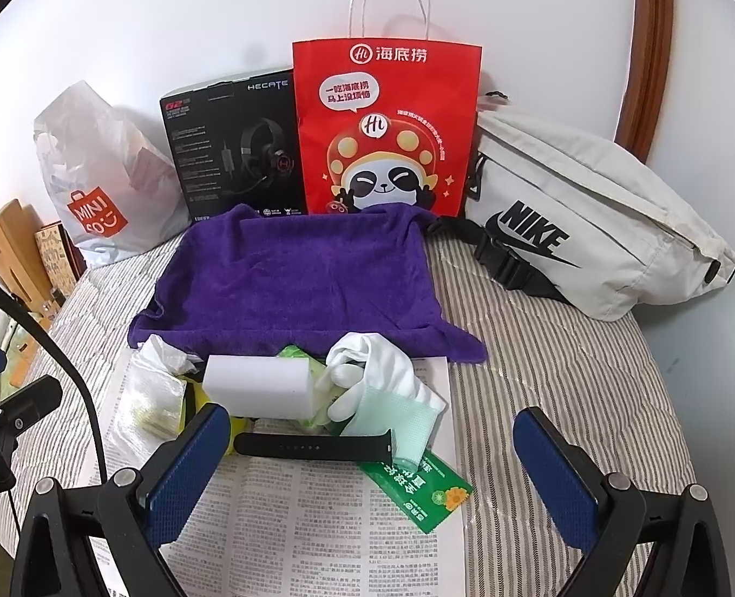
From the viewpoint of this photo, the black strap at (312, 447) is 24.9cm away.
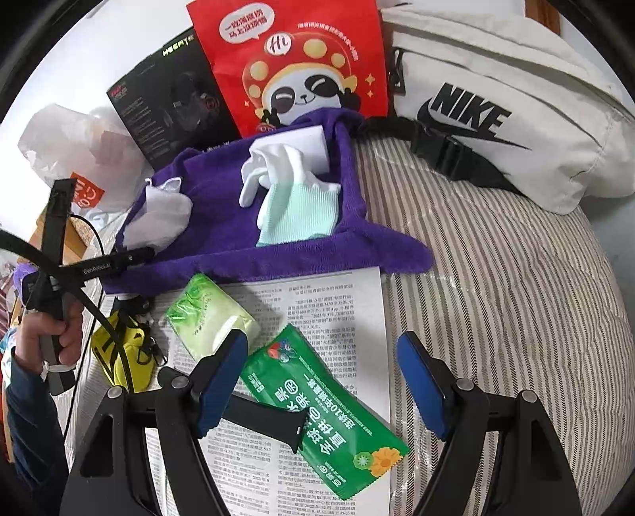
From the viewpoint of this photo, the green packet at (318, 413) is 13.8cm away.
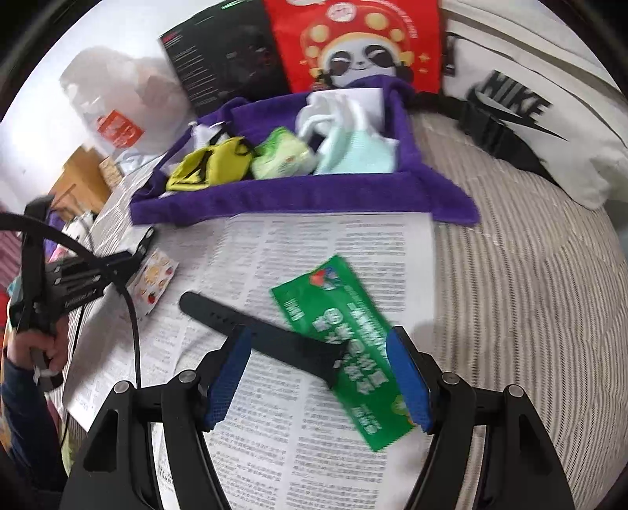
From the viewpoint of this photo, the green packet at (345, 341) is 13.9cm away.
